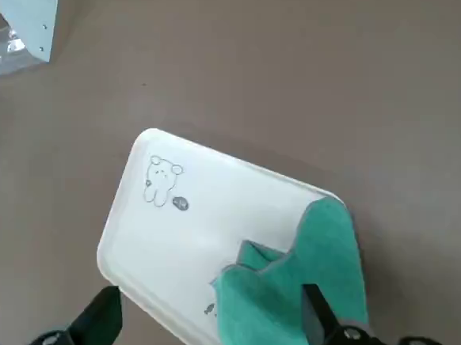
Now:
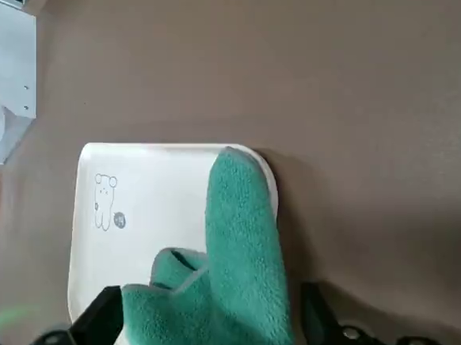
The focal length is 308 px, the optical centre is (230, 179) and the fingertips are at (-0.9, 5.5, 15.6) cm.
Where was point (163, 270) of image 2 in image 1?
[247, 256]
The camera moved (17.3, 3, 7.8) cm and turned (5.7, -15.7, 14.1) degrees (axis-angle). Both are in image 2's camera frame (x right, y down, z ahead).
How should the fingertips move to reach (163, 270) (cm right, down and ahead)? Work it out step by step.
Match in image 1: (247, 256)
Lens distortion: small
Without the rotation = (247, 256) rotated by (-5.7, 15.7, -14.1) degrees = (361, 277)
Disparity in x = 361 − 163 = 198 px
Pixels from centre = 361 − 230 = 131 px
Depth = (focal length × move right − pixels from centre × move ahead) ÷ disparity = (308 × 17.3 − 131 × 7.8) ÷ 198 = (5328.4 − 1021.8) ÷ 198 = 4306.6 ÷ 198 = 21.8 cm
Right of the camera = (x − centre x) × depth ÷ focal length = (163 − 230) × 21.8 ÷ 308 = -4.7 cm
Down from the camera = (y − centre y) × depth ÷ focal length = (270 − 179) × 21.8 ÷ 308 = 6.4 cm
From the fingertips = (right, down, depth) − fingertips = (-4.7, 6.4, 21.8) − (-0.9, 5.5, 15.6) = (-3.8, 0.9, 6.2) cm
Is that point where the fingertips would close? no
